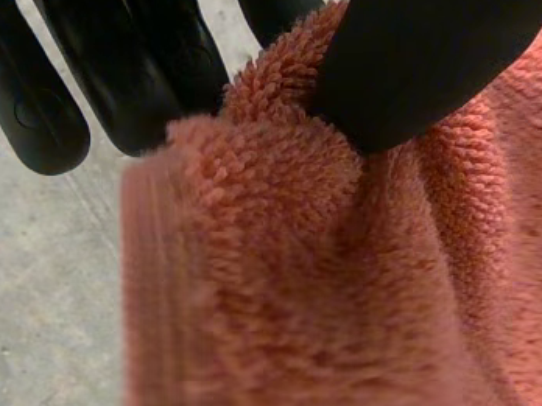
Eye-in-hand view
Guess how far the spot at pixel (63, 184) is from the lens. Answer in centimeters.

around 63.5 centimeters

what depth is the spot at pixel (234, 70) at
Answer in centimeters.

around 73.3 centimeters

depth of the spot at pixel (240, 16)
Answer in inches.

around 29.2 inches

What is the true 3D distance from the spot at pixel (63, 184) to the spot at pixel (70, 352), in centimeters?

around 17.6 centimeters

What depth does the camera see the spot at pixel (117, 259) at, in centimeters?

around 65.5 centimeters

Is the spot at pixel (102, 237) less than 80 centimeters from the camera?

yes

